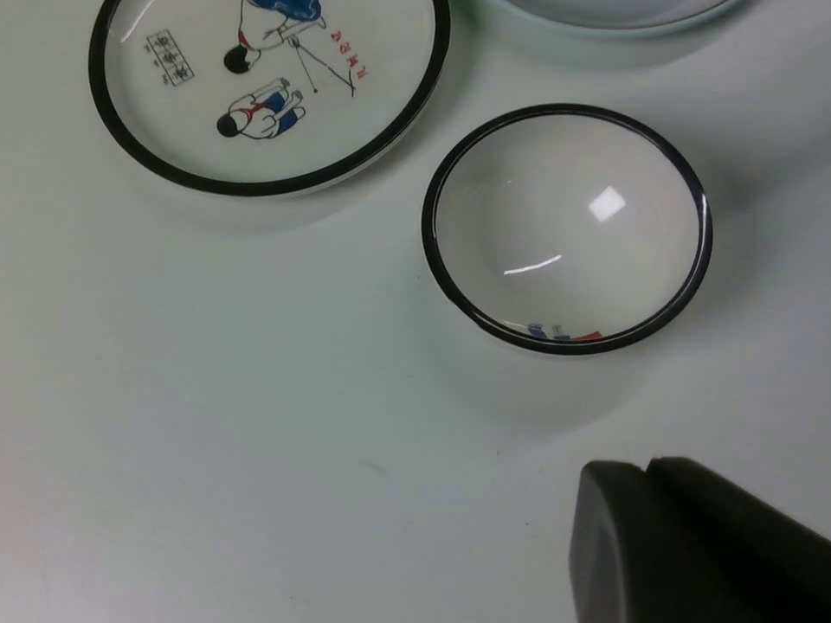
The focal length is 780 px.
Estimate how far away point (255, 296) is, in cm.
38.8
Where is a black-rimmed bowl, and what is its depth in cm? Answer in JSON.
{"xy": [565, 228], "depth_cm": 36.2}
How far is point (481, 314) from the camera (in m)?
0.316
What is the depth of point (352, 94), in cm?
41.0
